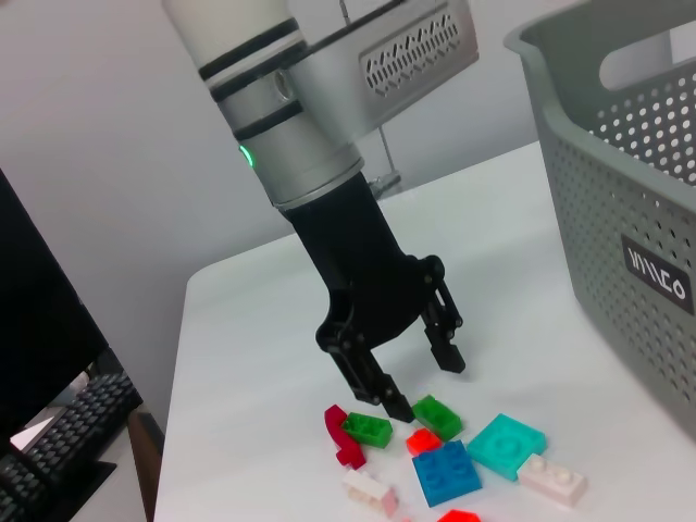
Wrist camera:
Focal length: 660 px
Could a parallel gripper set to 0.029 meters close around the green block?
yes

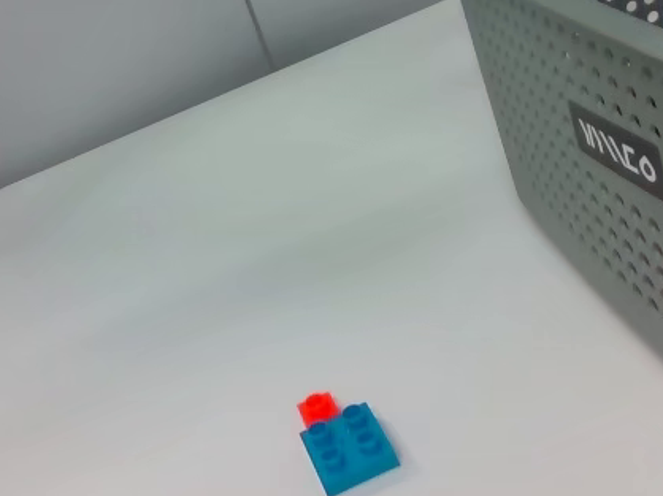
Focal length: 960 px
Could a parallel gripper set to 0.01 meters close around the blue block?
no

